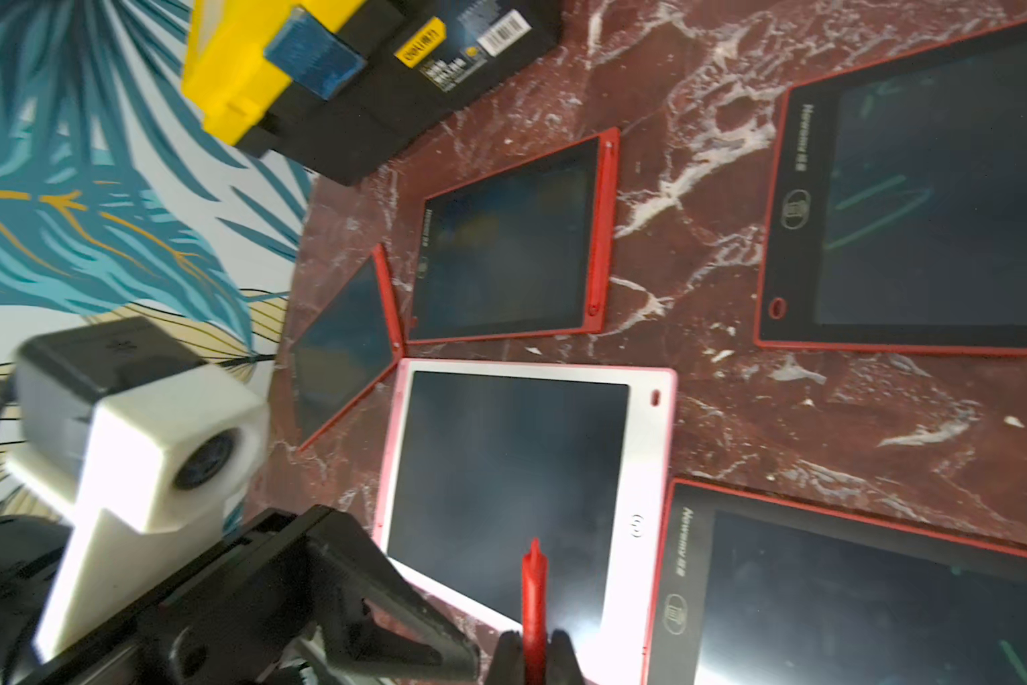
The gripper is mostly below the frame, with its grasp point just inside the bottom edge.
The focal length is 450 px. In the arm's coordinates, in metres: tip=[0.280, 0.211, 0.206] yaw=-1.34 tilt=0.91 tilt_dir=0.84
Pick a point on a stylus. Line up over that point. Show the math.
Stylus: pixel (533, 580)
Where the gripper would land: (746, 571)
Offset right in the image ≈ 0.009 m (as if seen from straight overhead; perspective puts the point's pixel left of the landing spot)
Offset up in the image ≈ 0.015 m
Image right, in the arm's axes = (cos(yaw), sin(yaw)) = (cos(-1.34), sin(-1.34)) = (0.229, -0.973)
Image up, in the arm's axes = (-sin(yaw), cos(yaw)) = (0.973, 0.229)
Move = offset right · image right + offset up · image up = 0.009 · (0.229, -0.973) + 0.015 · (0.973, 0.229) = (0.017, -0.005) m
Goal = tip + move = (0.280, 0.211) + (0.017, -0.005) = (0.297, 0.206) m
Length of the move = √(0.017² + (-0.005)²) = 0.018 m
Already lined up (within 0.02 m)? 0.018 < 0.02, so yes
